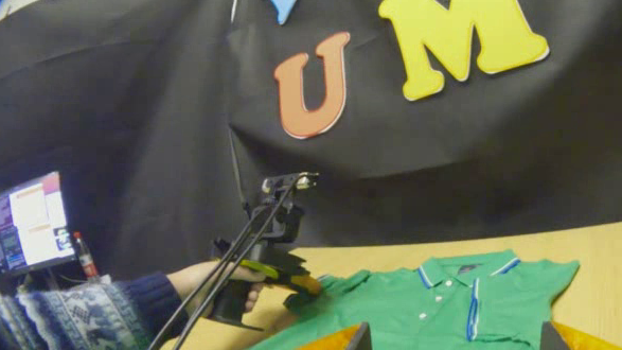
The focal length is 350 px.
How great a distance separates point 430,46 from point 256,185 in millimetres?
808

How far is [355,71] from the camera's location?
872 millimetres

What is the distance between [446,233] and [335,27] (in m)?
0.733

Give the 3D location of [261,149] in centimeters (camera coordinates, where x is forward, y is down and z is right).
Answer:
(119.3, -10.0, -18.0)

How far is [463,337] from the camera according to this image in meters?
0.312

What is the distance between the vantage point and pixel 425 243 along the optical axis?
2.589 ft

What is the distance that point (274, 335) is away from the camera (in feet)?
1.579

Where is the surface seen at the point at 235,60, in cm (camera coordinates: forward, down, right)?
(137.5, -52.9, -36.2)

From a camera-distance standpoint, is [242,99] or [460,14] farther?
[242,99]

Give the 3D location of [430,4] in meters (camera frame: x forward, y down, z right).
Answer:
(0.653, -0.443, 0.231)

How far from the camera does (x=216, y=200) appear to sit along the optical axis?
124.5 cm

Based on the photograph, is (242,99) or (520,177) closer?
(520,177)

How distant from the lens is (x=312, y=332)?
1.490 ft

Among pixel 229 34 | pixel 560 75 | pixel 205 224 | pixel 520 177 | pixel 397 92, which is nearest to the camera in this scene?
pixel 560 75

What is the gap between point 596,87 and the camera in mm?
411

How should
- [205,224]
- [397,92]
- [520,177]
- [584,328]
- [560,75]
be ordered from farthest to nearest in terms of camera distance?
1. [205,224]
2. [397,92]
3. [520,177]
4. [560,75]
5. [584,328]

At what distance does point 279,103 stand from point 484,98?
0.710 meters

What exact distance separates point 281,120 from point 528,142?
2.547ft

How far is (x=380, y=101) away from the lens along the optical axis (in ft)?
2.662

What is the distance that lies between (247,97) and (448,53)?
82.3 centimetres

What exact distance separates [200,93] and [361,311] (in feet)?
3.817

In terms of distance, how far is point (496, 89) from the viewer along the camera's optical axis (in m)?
0.566

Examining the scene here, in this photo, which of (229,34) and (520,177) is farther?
(229,34)
